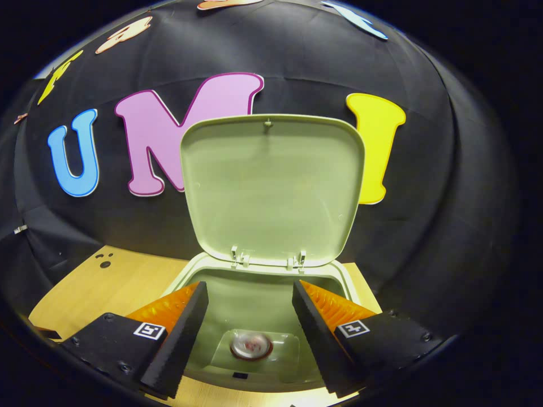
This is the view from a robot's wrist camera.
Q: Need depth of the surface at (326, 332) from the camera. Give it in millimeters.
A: ~68mm
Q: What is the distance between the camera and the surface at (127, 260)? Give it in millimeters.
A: ~517mm
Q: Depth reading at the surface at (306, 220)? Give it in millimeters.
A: ~186mm
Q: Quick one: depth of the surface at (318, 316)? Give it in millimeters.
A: ~87mm
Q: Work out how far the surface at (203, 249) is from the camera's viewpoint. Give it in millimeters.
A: ~206mm
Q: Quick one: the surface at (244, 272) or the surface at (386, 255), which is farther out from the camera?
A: the surface at (386, 255)
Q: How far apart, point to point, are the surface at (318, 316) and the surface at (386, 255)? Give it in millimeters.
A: ~555mm
